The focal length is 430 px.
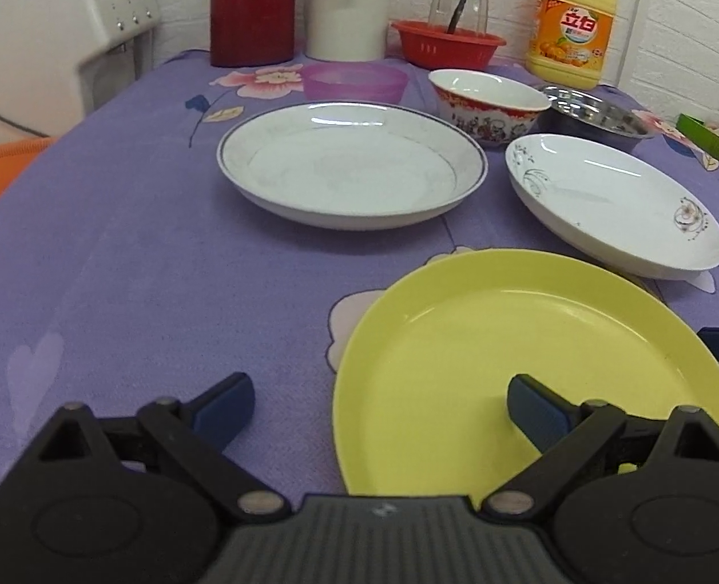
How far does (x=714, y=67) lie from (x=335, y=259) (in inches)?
43.30

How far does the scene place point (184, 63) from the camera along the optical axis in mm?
550

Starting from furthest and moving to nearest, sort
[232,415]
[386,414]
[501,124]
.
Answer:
1. [501,124]
2. [386,414]
3. [232,415]

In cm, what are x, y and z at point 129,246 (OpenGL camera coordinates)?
(-13.2, 2.5, -21.8)

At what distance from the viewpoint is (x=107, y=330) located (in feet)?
0.569

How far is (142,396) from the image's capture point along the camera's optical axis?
0.152 m

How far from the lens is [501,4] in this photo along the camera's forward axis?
0.625 meters

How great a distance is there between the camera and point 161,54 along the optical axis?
659mm

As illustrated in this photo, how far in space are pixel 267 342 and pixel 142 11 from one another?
26.72 inches

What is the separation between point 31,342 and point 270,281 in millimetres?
129

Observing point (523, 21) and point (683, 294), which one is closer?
point (683, 294)

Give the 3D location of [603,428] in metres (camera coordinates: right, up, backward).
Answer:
(0.053, -0.031, -0.079)

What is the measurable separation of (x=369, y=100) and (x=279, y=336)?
235 millimetres

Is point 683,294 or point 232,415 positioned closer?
point 232,415

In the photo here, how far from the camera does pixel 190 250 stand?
218 millimetres

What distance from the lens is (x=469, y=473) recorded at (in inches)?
5.37

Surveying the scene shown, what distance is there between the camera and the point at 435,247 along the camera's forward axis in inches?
9.17

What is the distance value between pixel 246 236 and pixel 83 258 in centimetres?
10.0

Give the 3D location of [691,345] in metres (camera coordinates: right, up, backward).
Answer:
(0.161, -0.028, -0.161)

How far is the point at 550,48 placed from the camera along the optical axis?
591 mm

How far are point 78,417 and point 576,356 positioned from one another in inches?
7.48

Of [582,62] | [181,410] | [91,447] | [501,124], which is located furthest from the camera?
[582,62]
